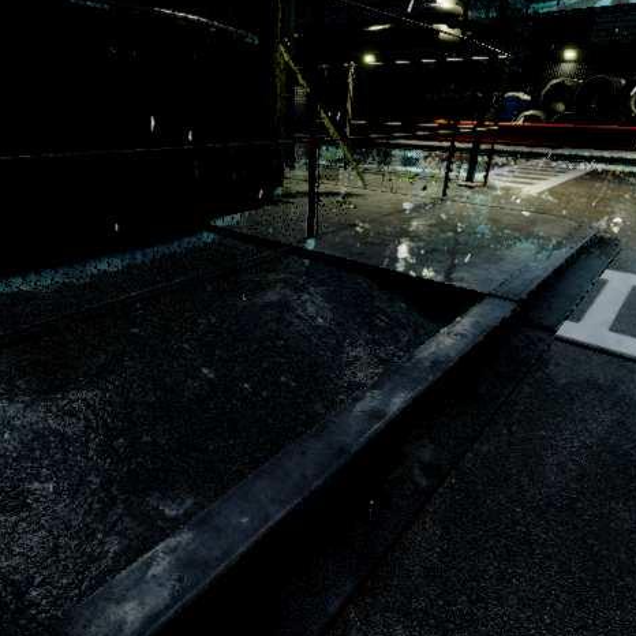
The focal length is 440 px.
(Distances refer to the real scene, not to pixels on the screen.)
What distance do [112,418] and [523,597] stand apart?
2.74 meters

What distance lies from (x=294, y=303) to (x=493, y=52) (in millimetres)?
10431

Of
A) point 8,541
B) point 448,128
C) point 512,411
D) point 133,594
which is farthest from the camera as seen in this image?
point 448,128

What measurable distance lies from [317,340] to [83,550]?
2737mm

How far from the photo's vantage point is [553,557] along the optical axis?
2195 mm

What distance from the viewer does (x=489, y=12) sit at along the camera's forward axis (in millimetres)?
33134

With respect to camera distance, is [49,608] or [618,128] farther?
[618,128]

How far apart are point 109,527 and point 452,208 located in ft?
28.3

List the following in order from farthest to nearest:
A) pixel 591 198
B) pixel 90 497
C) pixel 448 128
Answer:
pixel 448 128, pixel 591 198, pixel 90 497

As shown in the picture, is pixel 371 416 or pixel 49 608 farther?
pixel 371 416

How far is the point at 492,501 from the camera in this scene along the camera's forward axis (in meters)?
2.52

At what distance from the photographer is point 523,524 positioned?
238 cm

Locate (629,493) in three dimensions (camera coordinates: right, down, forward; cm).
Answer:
(189, 107, 263)

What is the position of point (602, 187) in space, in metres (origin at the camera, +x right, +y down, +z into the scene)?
(8.74, -3.92, 14.20)

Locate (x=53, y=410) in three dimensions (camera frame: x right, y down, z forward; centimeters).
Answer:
(-187, 66, 298)

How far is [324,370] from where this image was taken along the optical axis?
13.5 ft

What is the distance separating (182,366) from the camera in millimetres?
3647

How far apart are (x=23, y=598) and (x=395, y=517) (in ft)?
6.25

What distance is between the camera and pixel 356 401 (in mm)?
2898

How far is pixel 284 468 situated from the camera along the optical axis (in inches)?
90.7

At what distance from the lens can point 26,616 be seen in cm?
190

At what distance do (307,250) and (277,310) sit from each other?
1876 mm
